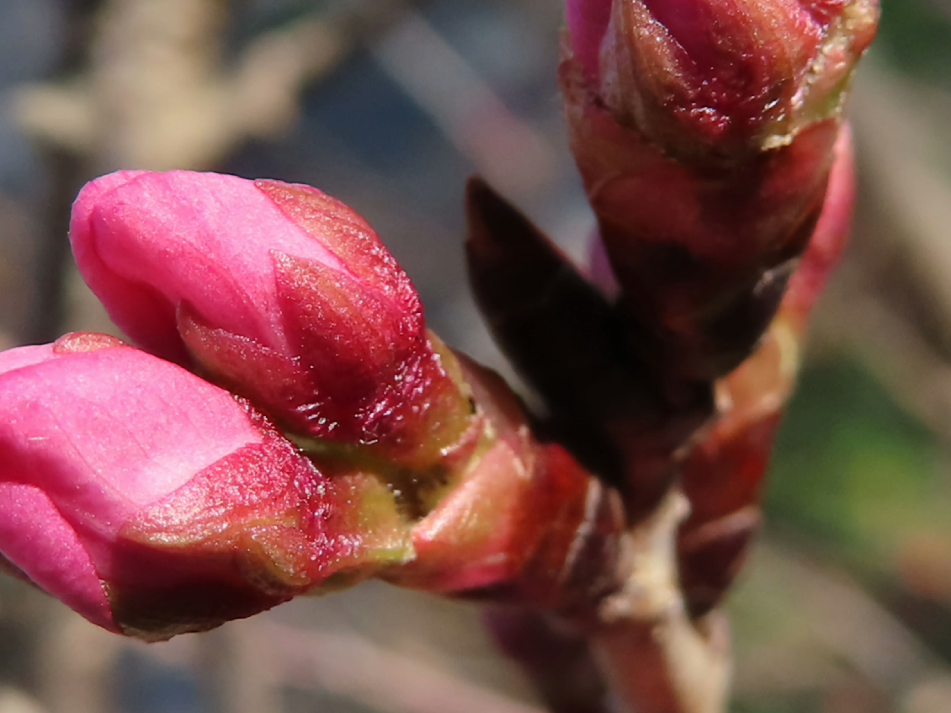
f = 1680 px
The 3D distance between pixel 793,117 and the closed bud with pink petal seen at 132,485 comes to 1.5 centimetres.
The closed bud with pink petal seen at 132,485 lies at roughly 3.1 centimetres from the camera.
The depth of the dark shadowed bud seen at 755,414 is 4.3 centimetres.
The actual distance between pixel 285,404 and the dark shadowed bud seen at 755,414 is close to 1.5 centimetres.
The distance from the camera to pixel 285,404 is 3.3 centimetres.
